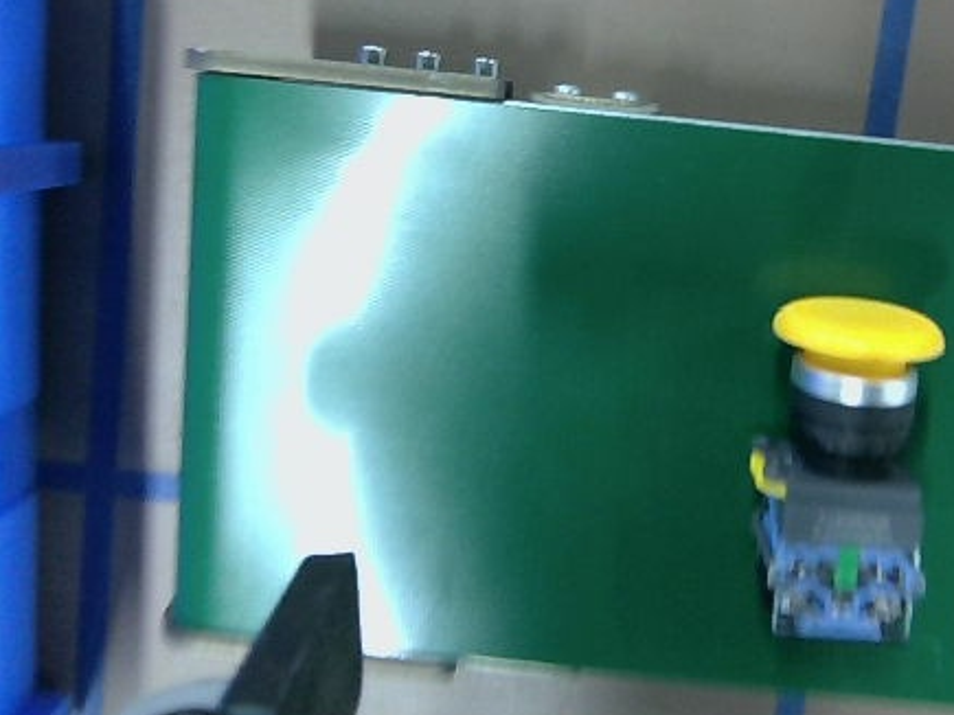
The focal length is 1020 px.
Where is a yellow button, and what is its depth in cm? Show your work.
Pixel: (860, 336)
Endpoints: (774, 318), (941, 354)
Span in pixels = sqrt((941 - 774)^2 + (354 - 318)^2) = 171 px
Physical span: about 4.2 cm
Distance from the camera = focal length * physical span / span in pixels = 1020 * 4.2 / 171 = 25.1 cm
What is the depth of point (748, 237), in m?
0.26
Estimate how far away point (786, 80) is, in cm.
31.9
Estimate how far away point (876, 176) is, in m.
0.26
